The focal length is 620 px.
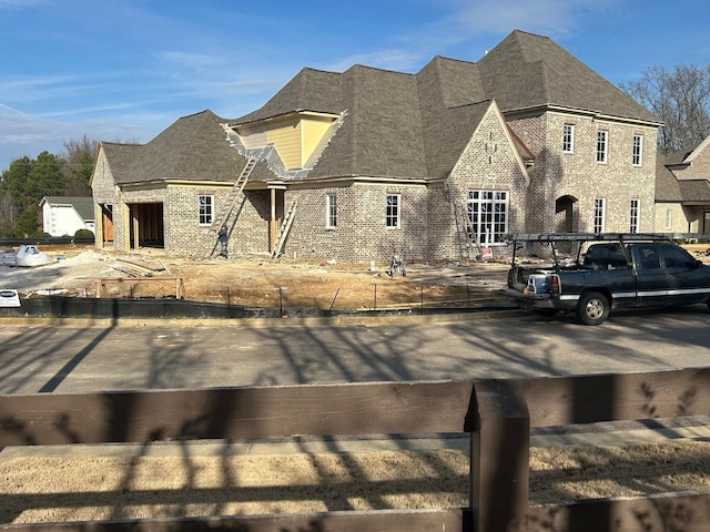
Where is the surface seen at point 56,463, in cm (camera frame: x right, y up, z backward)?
(-268, -178, -557)

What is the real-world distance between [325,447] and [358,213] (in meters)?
21.8

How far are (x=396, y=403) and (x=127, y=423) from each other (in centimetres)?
118

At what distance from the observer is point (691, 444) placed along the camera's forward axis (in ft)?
20.0

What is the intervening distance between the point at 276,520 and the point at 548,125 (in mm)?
31217

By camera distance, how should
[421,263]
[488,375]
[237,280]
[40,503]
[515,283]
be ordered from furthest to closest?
[421,263], [237,280], [515,283], [488,375], [40,503]

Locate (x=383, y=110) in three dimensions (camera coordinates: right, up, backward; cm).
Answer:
(144, 792, -3152)

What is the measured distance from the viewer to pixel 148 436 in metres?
2.70

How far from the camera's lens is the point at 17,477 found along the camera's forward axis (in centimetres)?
527

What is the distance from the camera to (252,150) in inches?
1342

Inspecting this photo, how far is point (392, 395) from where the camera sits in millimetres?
2770

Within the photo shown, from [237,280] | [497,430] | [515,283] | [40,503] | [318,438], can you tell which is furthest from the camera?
[237,280]

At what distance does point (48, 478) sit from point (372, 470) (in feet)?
9.01

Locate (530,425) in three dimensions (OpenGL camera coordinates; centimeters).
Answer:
(76, -69, -269)

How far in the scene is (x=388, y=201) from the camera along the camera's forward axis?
28.4 metres

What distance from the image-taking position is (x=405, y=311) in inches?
592

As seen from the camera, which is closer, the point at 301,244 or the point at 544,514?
the point at 544,514

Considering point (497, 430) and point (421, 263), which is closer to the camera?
point (497, 430)

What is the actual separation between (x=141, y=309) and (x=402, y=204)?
53.6ft

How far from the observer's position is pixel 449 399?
276 cm

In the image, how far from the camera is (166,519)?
8.63ft

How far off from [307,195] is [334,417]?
27450mm

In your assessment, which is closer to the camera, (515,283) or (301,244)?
(515,283)
